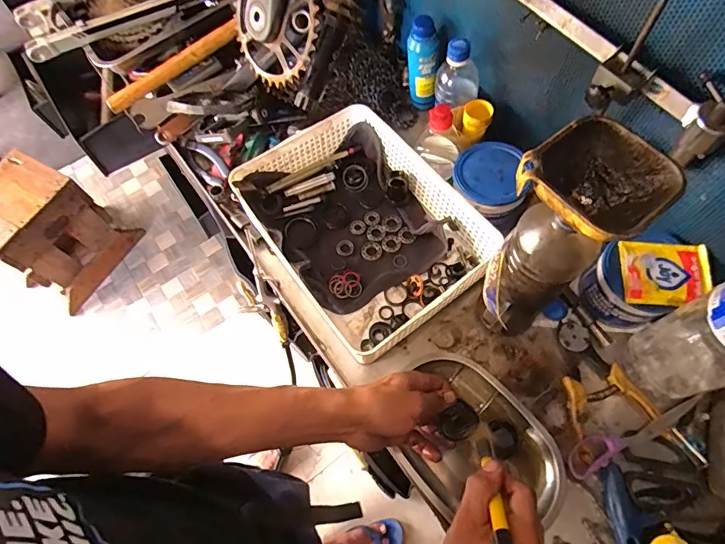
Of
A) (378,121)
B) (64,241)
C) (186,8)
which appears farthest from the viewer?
(64,241)

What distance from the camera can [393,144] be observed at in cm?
66.8

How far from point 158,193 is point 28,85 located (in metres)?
0.572

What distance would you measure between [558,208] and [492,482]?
248 millimetres

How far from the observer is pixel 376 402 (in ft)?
1.385

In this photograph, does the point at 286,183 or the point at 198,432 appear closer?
the point at 198,432

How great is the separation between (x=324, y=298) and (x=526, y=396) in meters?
0.292

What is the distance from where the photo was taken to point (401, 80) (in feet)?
2.486

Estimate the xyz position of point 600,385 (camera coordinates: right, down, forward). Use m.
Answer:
(0.301, 0.143, 0.555)

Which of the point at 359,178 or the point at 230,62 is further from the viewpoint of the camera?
the point at 230,62

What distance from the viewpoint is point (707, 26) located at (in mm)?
403

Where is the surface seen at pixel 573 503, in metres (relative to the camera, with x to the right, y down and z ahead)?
(0.247, 0.271, 0.514)

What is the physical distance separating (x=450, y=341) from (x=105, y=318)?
1.382 meters

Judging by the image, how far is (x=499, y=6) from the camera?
56.4cm

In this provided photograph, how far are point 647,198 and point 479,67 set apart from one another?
1.291ft

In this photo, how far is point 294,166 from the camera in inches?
26.81

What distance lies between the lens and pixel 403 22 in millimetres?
706

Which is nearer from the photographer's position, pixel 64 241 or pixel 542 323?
pixel 542 323

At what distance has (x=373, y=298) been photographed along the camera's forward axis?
2.016 feet

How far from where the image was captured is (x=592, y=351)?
0.565 meters

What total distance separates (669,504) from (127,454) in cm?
57.6

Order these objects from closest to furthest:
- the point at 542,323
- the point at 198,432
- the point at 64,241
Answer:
1. the point at 198,432
2. the point at 542,323
3. the point at 64,241

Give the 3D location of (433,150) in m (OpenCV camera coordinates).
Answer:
(0.103, -0.175, 0.631)
